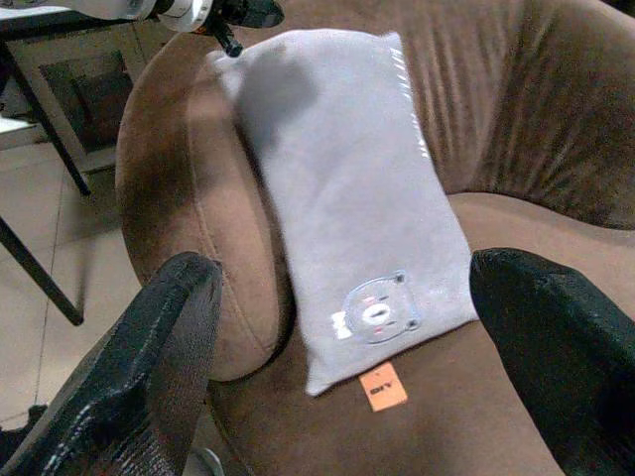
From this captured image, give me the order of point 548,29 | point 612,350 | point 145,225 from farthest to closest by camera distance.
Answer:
point 548,29
point 145,225
point 612,350

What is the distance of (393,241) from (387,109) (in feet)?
0.558

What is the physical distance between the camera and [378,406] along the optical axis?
43.1 cm

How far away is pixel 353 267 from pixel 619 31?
48.1cm

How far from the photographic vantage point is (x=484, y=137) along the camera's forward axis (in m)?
0.663

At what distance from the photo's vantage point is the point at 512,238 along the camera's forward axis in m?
0.577

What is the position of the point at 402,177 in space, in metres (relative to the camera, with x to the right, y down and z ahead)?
(0.105, -0.073, 0.506)

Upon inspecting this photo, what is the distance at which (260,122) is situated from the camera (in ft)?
1.597

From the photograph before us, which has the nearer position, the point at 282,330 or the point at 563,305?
the point at 563,305

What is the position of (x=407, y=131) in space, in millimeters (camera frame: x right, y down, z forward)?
(115, -135, 521)

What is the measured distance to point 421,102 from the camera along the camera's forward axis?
63.4cm

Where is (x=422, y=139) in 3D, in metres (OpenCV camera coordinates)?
(0.138, -0.128, 0.535)

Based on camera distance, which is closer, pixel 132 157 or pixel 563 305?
pixel 563 305

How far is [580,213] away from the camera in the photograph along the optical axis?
62.7cm

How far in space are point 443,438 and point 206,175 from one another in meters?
0.381

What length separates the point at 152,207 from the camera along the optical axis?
0.458 metres

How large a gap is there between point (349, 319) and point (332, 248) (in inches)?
3.38

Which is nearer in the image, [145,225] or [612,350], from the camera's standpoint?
[612,350]

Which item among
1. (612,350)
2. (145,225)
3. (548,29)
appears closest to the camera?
(612,350)

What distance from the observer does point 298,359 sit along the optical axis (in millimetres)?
477

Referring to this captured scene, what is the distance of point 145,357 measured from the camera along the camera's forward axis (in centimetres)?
6.1

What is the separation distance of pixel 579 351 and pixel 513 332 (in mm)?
20

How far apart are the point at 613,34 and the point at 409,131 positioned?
0.312m
